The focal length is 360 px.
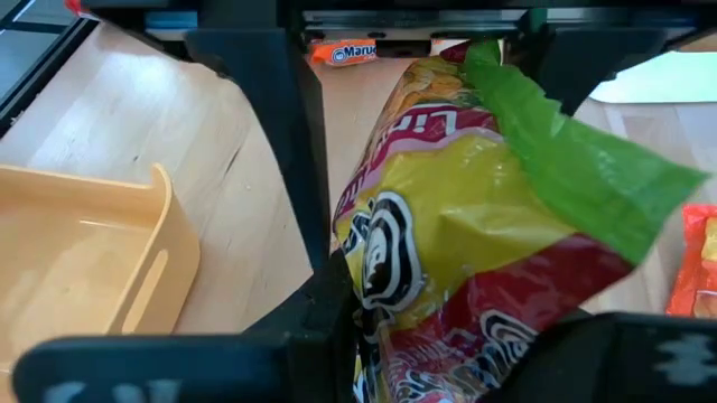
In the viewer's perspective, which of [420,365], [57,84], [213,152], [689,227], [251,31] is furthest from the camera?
[57,84]

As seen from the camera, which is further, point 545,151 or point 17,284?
point 17,284

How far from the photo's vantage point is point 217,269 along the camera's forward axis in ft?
0.875

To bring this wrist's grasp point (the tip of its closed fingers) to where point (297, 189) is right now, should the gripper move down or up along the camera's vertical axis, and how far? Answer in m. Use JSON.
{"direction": "up", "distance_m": 0.022}

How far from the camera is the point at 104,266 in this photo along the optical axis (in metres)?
0.268

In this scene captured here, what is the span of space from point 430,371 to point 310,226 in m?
0.060

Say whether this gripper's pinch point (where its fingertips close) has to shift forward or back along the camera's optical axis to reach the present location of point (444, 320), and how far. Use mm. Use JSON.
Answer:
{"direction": "back", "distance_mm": 43}

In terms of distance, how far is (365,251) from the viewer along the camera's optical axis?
0.078 m

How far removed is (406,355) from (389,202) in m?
0.031

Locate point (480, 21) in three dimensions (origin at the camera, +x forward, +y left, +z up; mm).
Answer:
(108, -37, 53)

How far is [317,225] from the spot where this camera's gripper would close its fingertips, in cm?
2.7

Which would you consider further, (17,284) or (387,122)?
(17,284)

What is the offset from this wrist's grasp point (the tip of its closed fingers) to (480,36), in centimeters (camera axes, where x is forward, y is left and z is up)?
(0.1, -2.7, 6.8)

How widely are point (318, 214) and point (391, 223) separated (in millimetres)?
51

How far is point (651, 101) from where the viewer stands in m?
0.324

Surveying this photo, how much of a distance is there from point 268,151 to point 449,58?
0.240 m

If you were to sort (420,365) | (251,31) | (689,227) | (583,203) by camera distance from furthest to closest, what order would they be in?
(689,227) → (251,31) → (420,365) → (583,203)

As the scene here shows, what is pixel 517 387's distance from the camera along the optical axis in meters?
0.058

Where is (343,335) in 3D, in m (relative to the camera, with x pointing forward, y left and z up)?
(0.071, 0.003, -0.026)

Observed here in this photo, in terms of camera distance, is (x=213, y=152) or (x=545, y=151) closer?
(x=545, y=151)

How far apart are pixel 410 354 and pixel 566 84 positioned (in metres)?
0.083

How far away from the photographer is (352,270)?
8.2 centimetres

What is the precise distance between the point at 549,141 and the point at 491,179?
0.012 meters

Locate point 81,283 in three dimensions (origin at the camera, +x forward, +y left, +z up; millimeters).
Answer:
(263, 200, -60)

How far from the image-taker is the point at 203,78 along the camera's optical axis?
0.371 metres

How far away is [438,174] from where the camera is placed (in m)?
0.068

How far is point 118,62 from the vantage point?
0.389 metres
